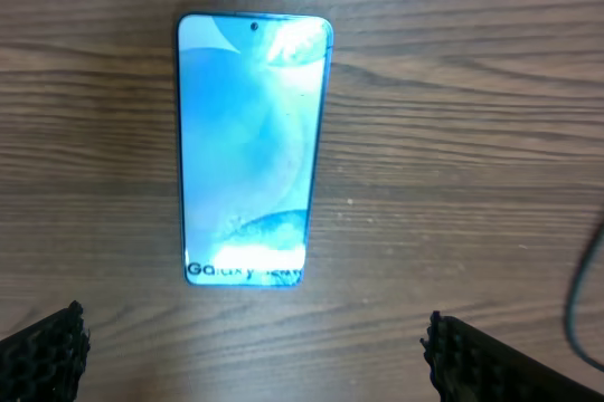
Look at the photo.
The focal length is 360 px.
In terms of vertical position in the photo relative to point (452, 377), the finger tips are further up.
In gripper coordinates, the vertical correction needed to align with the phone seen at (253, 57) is 6 centimeters up.
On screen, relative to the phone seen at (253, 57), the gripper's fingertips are lower.
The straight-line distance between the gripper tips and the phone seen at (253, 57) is 13 centimeters.
